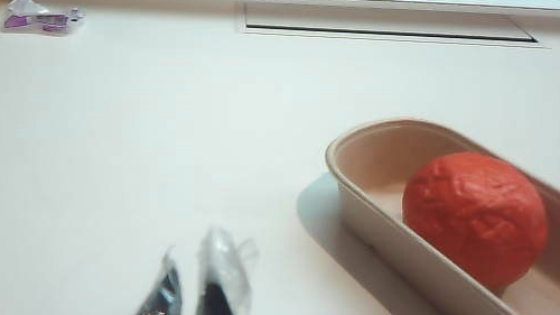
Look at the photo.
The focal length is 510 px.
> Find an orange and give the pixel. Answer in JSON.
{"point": [474, 219]}
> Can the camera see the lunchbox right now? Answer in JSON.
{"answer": true}
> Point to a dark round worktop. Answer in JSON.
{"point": null}
